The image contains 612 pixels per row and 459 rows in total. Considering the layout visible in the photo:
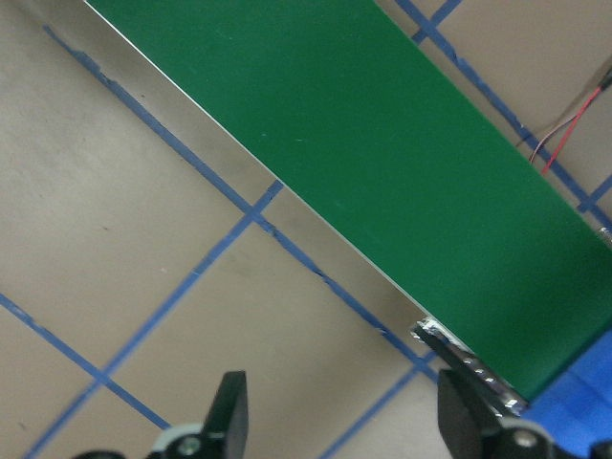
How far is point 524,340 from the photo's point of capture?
394 millimetres

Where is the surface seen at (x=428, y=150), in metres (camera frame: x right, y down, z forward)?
(0.097, -0.064, 0.359)

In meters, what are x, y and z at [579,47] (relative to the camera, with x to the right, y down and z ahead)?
(0.253, -0.169, 0.411)

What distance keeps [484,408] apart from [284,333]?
1.156 ft

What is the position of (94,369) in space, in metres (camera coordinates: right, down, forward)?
(-0.225, 0.147, 0.466)

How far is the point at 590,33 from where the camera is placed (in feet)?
1.340

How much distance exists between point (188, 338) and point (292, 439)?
0.160m

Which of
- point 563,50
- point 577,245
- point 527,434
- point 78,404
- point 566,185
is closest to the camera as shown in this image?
point 527,434

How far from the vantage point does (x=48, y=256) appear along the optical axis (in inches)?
17.36

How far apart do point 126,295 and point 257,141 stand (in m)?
0.222

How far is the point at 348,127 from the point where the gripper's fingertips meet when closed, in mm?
239

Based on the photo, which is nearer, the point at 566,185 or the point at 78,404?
the point at 566,185

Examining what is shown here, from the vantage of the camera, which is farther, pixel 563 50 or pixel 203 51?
pixel 563 50

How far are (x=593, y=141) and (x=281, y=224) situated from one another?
0.313m

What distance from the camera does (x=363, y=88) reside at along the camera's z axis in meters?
0.347

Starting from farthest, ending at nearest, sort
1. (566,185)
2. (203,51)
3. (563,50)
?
1. (566,185)
2. (563,50)
3. (203,51)

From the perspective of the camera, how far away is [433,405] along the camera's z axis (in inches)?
19.04

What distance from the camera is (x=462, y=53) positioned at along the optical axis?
1.342 ft

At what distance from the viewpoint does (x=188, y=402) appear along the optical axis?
0.476 m

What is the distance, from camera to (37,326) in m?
0.456

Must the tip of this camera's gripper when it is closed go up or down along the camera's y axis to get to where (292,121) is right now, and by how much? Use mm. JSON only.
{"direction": "up", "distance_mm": 143}

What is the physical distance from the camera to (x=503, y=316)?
15.32 inches

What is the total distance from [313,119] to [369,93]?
48 mm

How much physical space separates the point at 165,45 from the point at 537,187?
1.041 ft

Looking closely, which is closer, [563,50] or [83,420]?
[563,50]

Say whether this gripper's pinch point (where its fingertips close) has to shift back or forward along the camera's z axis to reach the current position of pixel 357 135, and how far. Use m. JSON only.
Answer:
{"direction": "forward", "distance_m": 0.195}

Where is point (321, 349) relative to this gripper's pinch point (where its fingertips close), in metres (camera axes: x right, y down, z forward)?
(0.003, 0.068, 0.307)
